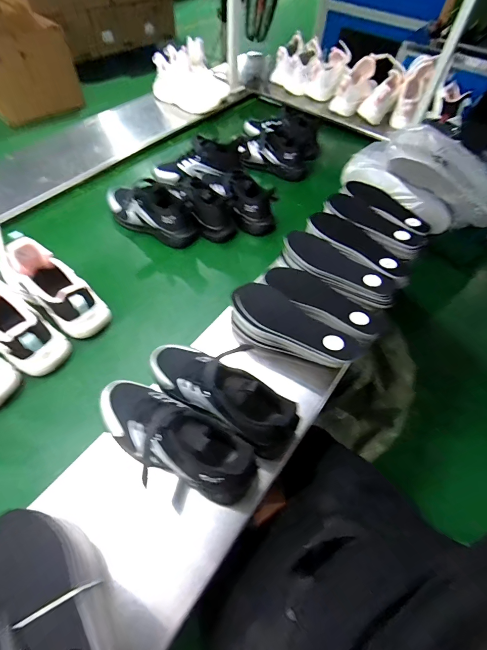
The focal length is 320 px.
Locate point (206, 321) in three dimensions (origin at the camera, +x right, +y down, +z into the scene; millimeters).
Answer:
(-74, -8, 642)

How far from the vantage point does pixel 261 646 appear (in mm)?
315

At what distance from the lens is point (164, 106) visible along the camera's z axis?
1088 millimetres

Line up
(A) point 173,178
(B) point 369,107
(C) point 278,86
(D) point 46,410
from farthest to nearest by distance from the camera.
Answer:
(C) point 278,86 > (B) point 369,107 > (A) point 173,178 > (D) point 46,410

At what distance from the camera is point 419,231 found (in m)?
0.70

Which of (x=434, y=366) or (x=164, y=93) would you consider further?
(x=434, y=366)

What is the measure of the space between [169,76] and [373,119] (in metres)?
0.68

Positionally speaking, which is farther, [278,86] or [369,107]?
[278,86]

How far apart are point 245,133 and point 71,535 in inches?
43.49

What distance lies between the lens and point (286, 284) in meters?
0.59

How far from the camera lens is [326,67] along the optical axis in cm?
115.1

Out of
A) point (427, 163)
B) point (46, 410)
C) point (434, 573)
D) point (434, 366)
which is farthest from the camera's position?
point (434, 366)

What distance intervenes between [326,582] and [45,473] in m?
0.41

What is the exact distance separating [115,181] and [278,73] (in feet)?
2.70

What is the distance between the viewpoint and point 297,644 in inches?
10.85

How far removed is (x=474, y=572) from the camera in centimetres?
22.1

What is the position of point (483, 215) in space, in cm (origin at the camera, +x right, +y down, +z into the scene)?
(53.3, -24.3, 71.8)

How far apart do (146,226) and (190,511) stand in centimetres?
58.5

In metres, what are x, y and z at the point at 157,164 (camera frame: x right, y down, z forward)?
(-0.224, -0.416, 0.838)

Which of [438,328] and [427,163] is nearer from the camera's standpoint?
[427,163]

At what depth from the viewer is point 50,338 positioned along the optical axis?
0.55m

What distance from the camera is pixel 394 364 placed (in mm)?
1192

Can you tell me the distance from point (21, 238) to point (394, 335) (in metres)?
1.20
